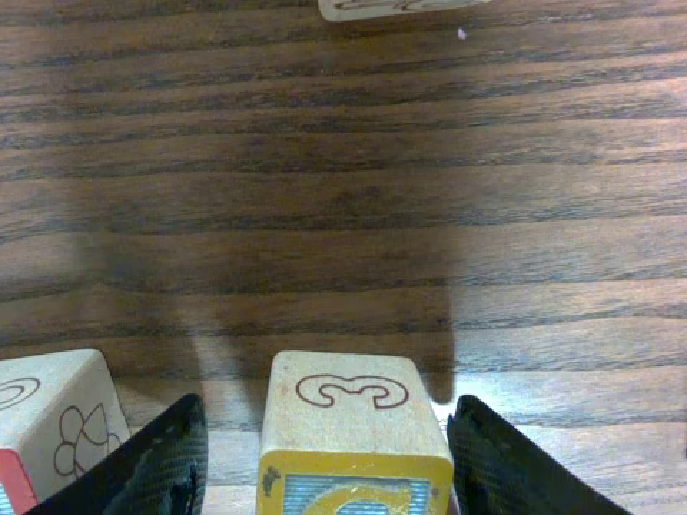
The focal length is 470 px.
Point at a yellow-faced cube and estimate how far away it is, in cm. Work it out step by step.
Position in the image: (354, 445)
Endpoints: (262, 433), (441, 433)
Span in pixels = 441 − 262 = 179 px
Actual span ≈ 2.8 cm
Depth = focal length × actual span / span in pixels = 470 × 2.8 / 179 = 7.4 cm
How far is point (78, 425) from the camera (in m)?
0.083
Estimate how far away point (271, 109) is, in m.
0.083
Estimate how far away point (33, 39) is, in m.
0.078
